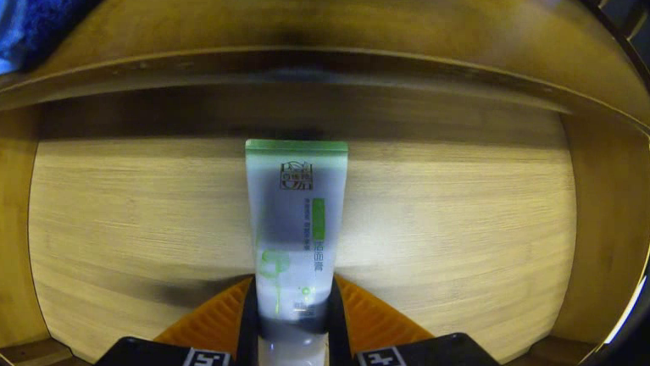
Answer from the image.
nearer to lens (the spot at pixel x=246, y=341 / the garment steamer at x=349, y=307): Not visible.
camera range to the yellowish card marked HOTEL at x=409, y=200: Not in view.
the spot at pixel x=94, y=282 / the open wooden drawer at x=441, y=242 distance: 24.1 centimeters.
